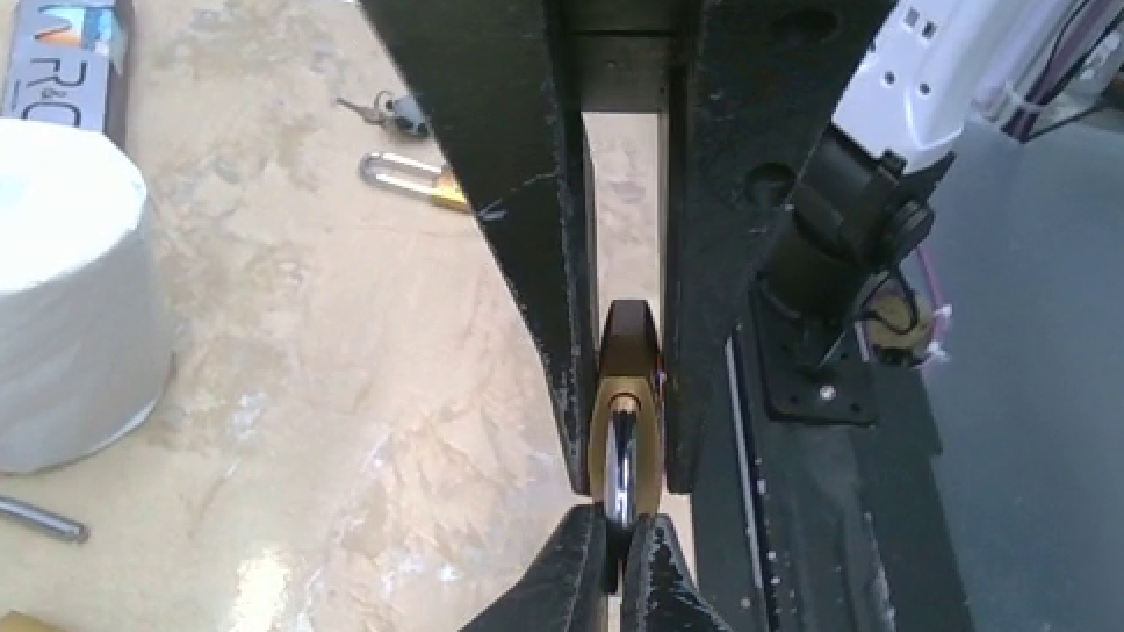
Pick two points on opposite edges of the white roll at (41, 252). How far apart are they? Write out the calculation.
True span ~ 14.4 cm
Endpoints: (41, 124), (41, 468)
Apparent span = 468 - 124 = 344 px
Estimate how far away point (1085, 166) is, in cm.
81.6
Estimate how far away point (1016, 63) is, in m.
0.776
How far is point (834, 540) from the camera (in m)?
0.491
